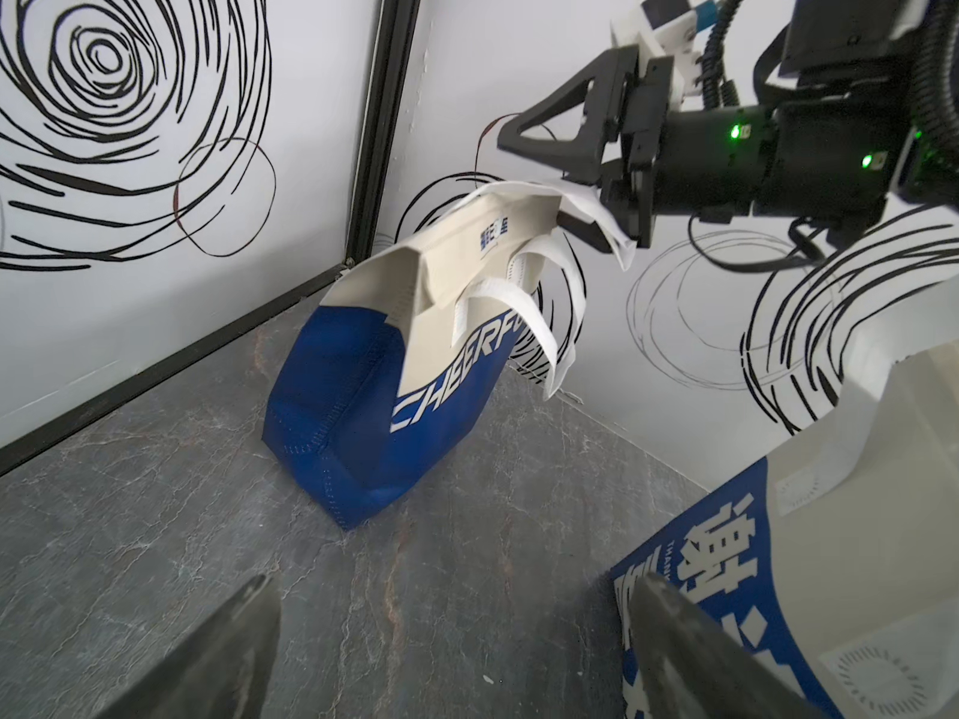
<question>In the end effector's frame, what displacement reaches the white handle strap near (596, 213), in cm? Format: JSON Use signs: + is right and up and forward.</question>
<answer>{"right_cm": 9.5, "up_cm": 5.1, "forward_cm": 21.4}</answer>
